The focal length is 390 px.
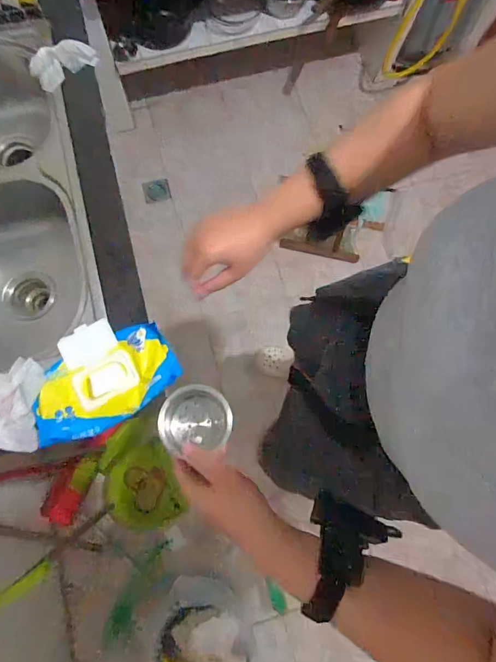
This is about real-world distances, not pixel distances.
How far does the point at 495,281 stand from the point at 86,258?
26.03 inches

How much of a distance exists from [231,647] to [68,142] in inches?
47.50

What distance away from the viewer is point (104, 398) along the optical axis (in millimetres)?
604

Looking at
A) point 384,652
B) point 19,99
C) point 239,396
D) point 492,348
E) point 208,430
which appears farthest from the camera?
point 239,396

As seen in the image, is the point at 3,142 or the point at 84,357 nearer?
the point at 84,357

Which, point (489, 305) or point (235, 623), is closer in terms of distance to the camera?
point (489, 305)

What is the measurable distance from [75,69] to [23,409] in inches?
28.07

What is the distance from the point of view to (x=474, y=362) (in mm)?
236

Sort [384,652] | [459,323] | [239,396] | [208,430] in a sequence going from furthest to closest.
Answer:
[239,396], [208,430], [384,652], [459,323]

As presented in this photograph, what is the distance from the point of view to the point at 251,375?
4.865ft

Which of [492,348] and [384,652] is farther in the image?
[384,652]

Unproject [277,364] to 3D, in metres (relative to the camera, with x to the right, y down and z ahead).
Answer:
(0.105, 0.122, 1.495)

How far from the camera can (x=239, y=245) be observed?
1.515 ft

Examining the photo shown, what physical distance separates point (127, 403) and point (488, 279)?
516 mm

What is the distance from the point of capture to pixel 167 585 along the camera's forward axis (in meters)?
1.067

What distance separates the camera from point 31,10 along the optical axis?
781 millimetres

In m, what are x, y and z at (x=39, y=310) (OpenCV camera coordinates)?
(-0.494, -0.051, 0.886)

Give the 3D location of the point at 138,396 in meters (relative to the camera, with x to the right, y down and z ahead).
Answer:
(-0.174, 0.099, 0.604)

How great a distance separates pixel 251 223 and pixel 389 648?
1.363 feet

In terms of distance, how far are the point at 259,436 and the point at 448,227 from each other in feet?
3.907

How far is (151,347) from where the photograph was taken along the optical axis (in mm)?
616

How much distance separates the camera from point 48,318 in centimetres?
89.4

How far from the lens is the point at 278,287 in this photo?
1526 mm
